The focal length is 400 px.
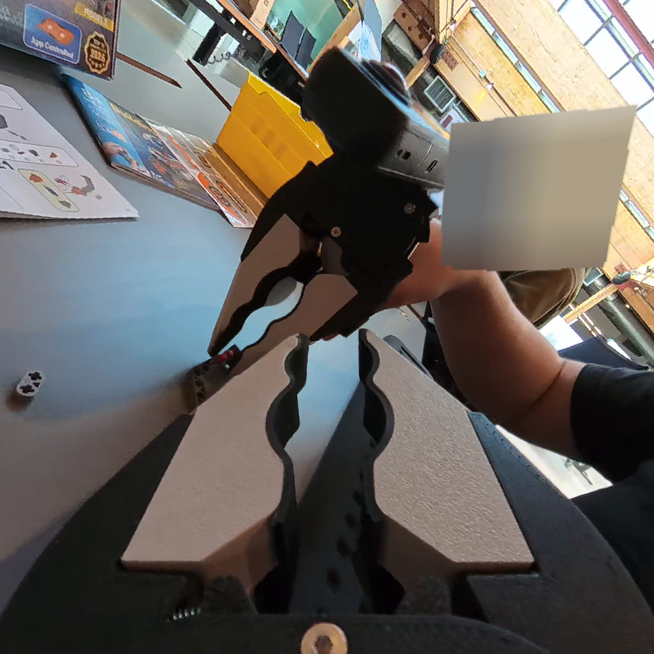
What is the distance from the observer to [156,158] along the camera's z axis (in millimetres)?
426

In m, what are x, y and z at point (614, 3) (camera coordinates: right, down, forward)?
(3.565, -3.943, 5.321)

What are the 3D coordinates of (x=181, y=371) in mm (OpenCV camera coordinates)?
(-89, 29, 244)

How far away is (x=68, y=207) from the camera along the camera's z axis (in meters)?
0.28

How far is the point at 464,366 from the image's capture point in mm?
367

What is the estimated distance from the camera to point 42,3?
33.3cm

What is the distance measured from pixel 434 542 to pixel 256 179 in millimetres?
621

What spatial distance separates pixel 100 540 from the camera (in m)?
0.06

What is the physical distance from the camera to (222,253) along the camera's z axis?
394 millimetres

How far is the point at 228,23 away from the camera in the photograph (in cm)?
266.1

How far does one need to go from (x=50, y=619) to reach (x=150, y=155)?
442 millimetres

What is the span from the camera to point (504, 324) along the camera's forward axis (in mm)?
334

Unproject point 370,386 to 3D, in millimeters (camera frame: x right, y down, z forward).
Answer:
(12, 16, 103)

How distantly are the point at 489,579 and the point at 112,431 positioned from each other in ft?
0.59

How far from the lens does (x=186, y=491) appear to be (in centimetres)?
7.3

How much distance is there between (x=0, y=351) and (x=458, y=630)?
206 mm
